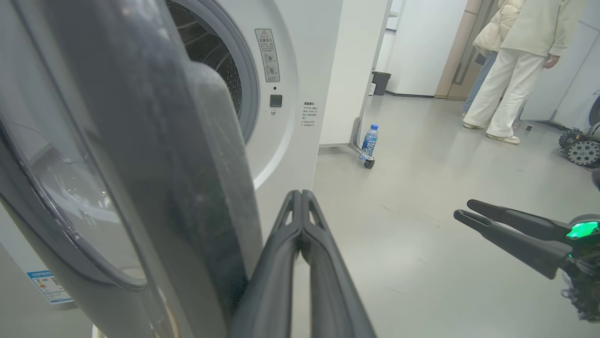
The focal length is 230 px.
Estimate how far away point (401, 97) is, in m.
3.147
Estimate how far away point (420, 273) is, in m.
0.676
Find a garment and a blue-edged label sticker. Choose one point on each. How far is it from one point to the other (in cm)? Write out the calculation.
Garment: pixel (515, 71), depth ≈ 181.0 cm
Blue-edged label sticker: pixel (44, 280), depth ≈ 38.9 cm
Gap across the image ≈ 243.7 cm
Depth gap = 181.0 − 38.9 = 142.1 cm
Straight-line distance = √(gap across the image² + depth gap²) = √(243.7² + 142.1²) = 282.1 cm
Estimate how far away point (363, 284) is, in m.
0.627
